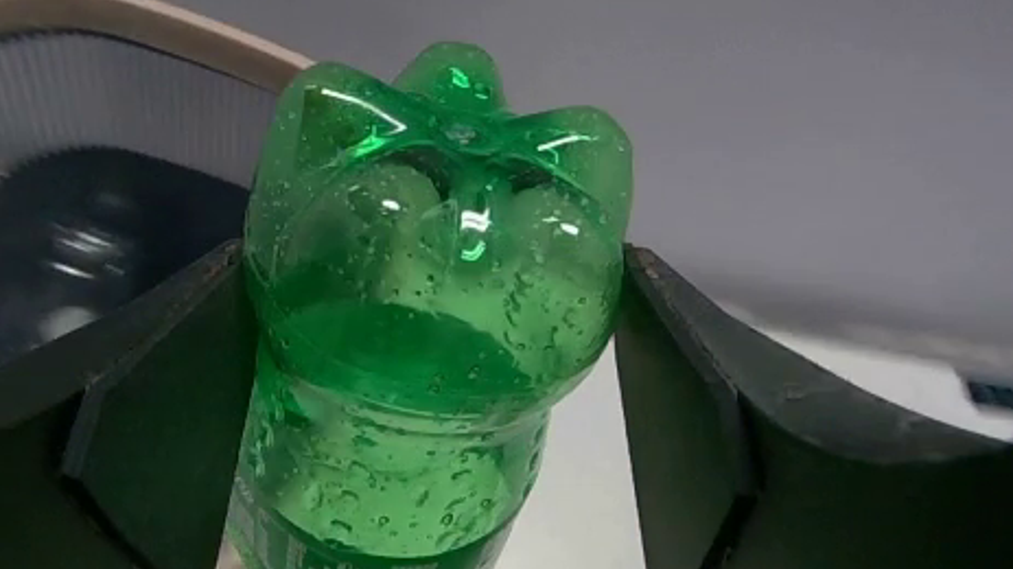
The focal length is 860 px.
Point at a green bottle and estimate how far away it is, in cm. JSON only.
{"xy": [434, 239], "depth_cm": 11.9}
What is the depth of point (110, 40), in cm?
42.6
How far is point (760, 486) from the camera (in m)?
0.07
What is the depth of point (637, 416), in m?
0.12
